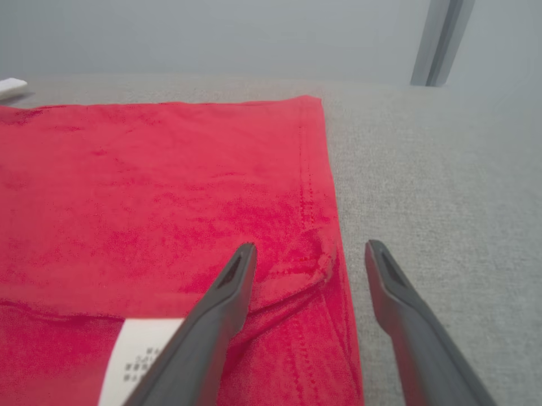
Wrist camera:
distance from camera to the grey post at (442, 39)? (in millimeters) 455mm.
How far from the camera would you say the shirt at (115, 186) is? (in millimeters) Looks like 168mm.
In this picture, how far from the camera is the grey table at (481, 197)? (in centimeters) It's about 14.2cm away.
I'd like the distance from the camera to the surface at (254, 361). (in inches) The camera is 3.8in from the surface at (254, 361).
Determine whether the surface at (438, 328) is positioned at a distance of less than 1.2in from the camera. no
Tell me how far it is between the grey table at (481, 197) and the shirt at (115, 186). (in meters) The distance is about 0.205m.
